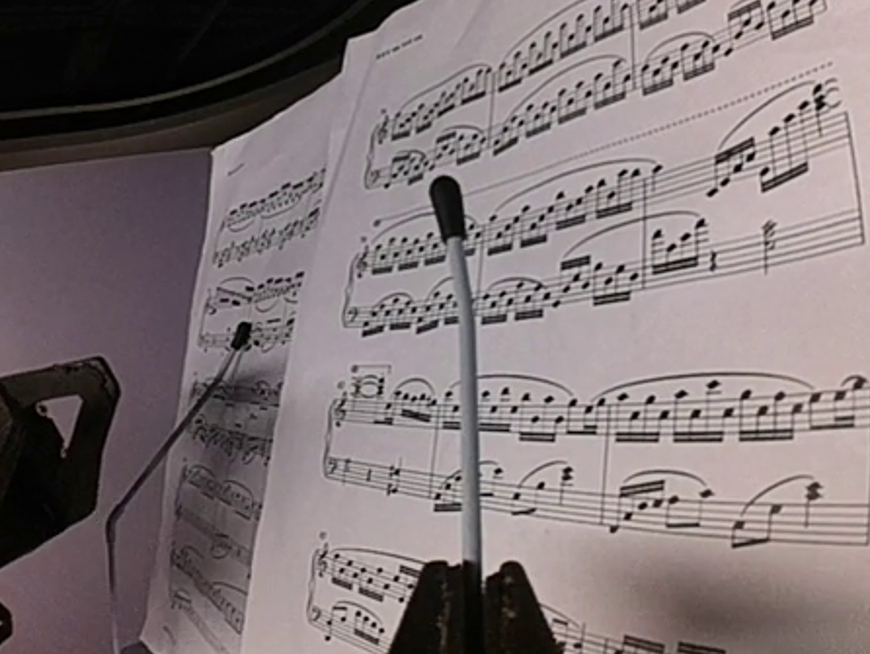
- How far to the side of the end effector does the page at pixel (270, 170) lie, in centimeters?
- 9.9 centimeters left
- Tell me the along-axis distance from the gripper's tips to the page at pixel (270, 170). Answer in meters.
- 0.241 meters
